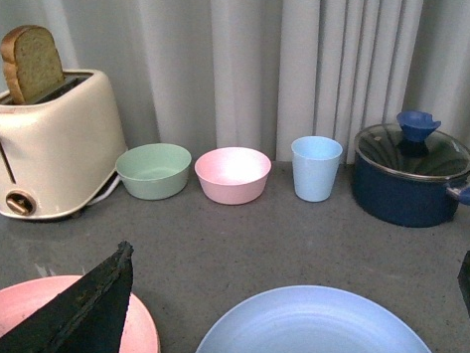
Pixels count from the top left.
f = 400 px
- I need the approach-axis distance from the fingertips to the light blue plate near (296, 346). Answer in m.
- 0.173 m
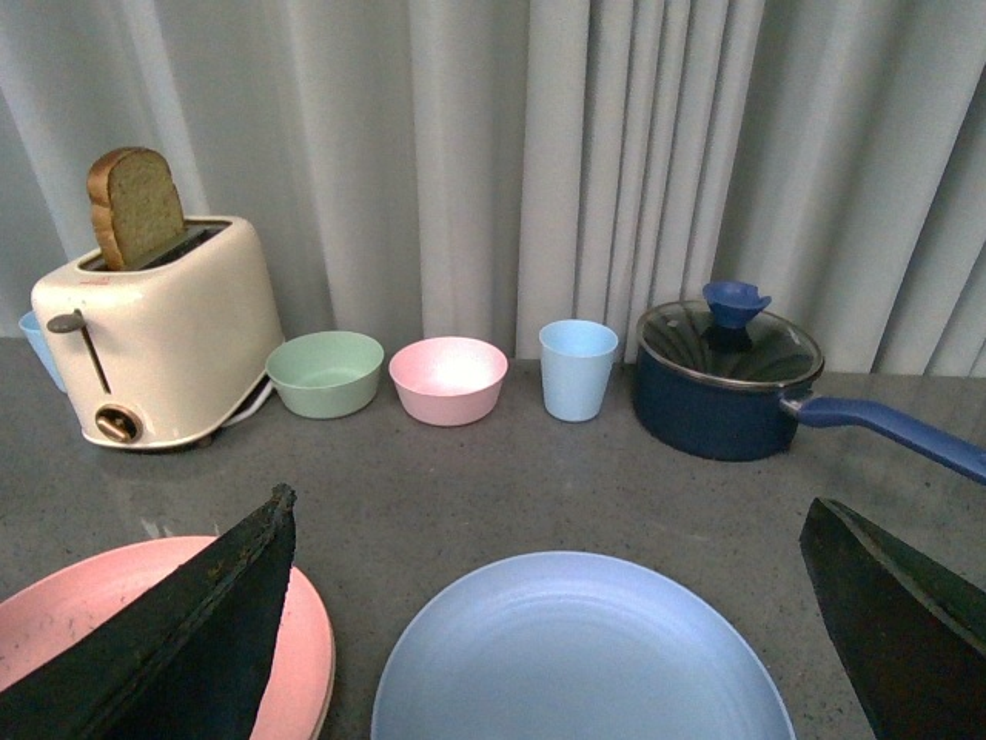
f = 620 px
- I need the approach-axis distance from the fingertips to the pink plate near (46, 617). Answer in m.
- 0.177 m
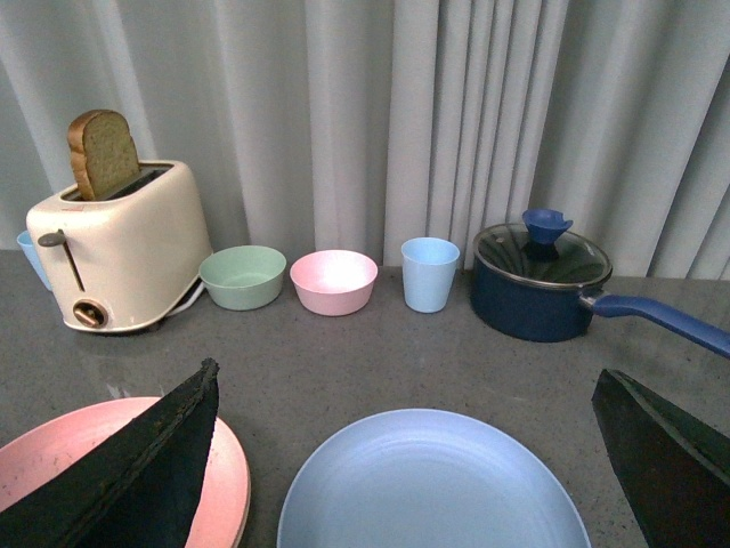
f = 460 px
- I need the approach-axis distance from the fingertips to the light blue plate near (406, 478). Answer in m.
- 0.173 m
